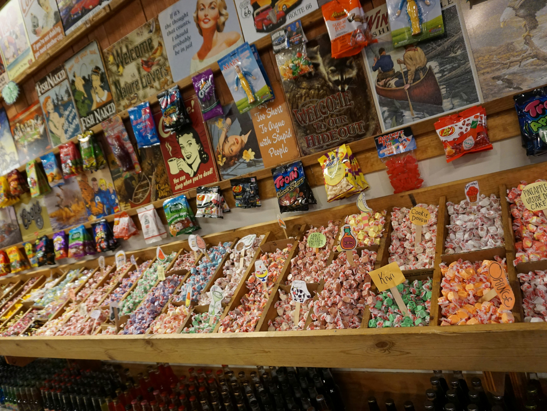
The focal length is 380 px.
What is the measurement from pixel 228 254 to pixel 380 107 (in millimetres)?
1354

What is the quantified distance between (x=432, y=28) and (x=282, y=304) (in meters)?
1.60

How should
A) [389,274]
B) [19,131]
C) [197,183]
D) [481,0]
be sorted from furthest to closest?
[19,131], [197,183], [481,0], [389,274]

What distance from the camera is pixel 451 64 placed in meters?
1.97

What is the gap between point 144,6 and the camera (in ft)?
10.2

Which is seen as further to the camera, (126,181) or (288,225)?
(126,181)

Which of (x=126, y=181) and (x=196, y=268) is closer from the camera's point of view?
(x=196, y=268)

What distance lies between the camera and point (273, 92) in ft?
8.41

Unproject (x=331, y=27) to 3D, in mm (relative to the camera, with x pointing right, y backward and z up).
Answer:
(328, -2137, 1000)

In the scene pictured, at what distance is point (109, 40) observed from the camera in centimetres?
337

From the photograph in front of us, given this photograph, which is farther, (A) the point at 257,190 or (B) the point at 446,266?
(A) the point at 257,190

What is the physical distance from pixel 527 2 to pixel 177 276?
2565 mm

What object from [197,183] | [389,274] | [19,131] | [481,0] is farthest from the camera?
[19,131]

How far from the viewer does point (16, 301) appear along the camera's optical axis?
3814 mm

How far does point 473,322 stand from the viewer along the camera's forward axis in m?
1.32

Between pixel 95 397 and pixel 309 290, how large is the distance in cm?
224

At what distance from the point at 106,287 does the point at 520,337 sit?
118 inches

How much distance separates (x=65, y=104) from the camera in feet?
12.4

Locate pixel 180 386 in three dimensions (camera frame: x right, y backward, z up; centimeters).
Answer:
(-66, -265, -127)

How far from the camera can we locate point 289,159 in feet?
8.50

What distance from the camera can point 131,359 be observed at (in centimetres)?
224

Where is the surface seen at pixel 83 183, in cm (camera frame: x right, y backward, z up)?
(-194, -382, 22)

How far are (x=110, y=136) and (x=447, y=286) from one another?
2966 mm
